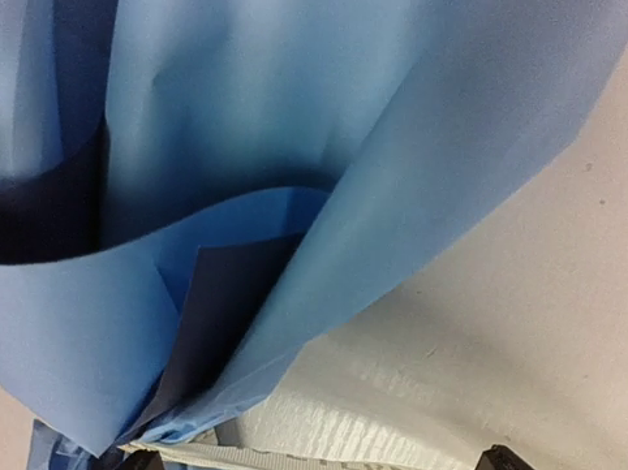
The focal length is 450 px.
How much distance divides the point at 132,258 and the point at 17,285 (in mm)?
22

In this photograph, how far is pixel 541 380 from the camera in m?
0.14

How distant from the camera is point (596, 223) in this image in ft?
0.43

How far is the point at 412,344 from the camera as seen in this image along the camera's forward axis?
0.494 ft

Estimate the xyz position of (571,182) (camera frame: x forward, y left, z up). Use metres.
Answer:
(0.135, -0.087, 0.018)

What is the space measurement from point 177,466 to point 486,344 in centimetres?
11.4

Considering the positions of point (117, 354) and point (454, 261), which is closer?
point (117, 354)

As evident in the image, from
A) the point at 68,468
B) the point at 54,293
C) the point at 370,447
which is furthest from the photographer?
the point at 370,447

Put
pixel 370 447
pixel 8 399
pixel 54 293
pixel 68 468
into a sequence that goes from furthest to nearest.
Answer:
1. pixel 8 399
2. pixel 370 447
3. pixel 68 468
4. pixel 54 293

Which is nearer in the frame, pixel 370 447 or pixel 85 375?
pixel 85 375

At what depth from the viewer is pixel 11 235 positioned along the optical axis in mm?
79

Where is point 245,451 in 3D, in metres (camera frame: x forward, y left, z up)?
(0.165, 0.028, -0.086)

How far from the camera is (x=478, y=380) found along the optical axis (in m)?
0.14

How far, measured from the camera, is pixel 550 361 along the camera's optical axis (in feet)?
0.45

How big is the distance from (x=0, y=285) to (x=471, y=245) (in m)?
0.13

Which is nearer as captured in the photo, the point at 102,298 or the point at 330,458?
the point at 102,298

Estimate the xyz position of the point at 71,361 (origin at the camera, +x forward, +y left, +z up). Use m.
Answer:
(0.076, 0.047, -0.024)

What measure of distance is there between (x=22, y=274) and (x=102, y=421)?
1.53 inches

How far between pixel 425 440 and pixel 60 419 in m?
0.12

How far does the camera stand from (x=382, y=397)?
154 mm

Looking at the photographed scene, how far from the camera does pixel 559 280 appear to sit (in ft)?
0.45

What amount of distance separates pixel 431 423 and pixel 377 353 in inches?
1.32

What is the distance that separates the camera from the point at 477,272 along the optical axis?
144 mm
